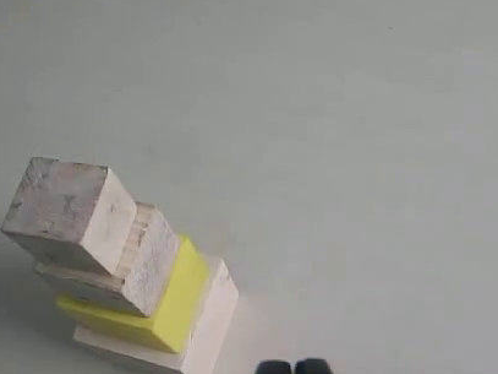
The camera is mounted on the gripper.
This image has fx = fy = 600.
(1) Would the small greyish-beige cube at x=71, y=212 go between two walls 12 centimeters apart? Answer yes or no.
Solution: Yes
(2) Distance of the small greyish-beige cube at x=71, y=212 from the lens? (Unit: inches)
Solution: Estimated at 10.7 inches.
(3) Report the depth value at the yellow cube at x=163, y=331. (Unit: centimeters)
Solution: I'd estimate 35.7 centimeters.
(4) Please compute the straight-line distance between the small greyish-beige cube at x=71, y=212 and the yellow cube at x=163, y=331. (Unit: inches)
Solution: I'd say 4.4 inches.
